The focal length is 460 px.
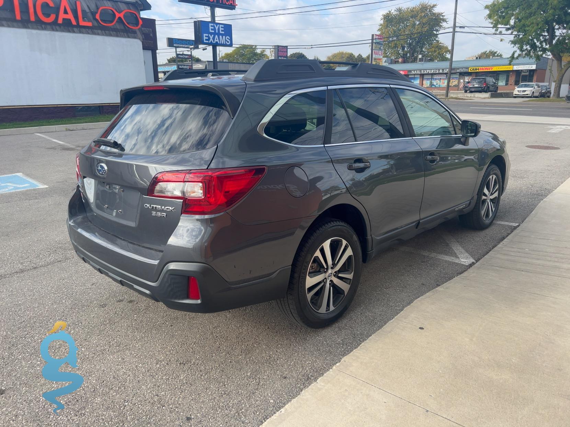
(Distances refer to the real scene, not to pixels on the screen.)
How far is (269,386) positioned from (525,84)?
53.7m

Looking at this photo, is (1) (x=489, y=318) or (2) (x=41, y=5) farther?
(2) (x=41, y=5)

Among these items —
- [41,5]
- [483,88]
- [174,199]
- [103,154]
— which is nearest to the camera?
[174,199]

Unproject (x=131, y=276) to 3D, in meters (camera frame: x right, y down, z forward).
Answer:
(-0.94, 0.39, 2.78)

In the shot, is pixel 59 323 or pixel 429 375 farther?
pixel 59 323

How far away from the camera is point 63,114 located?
22.2 meters

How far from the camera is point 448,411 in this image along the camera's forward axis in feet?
7.85

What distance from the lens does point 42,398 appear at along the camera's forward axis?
8.36 feet

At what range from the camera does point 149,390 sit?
261cm

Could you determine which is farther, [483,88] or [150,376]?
[483,88]

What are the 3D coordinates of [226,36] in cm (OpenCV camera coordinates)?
(-336, -1014, 2603)

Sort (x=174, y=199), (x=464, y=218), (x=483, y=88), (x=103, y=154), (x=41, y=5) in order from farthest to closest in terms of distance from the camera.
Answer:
1. (x=483, y=88)
2. (x=41, y=5)
3. (x=464, y=218)
4. (x=103, y=154)
5. (x=174, y=199)

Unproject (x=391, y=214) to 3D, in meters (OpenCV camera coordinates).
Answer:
(0.86, 0.01, 3.65)

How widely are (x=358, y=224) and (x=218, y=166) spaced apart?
1.36 metres

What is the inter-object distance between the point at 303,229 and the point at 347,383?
3.09 ft

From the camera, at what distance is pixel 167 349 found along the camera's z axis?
3.02m

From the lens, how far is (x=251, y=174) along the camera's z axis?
261 centimetres

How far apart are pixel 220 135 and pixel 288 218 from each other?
63cm

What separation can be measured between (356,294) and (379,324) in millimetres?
510

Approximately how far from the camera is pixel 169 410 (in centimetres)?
245

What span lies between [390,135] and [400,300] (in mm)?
1346

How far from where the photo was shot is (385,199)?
3512 millimetres

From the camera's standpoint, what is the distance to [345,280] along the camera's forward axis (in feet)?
10.9
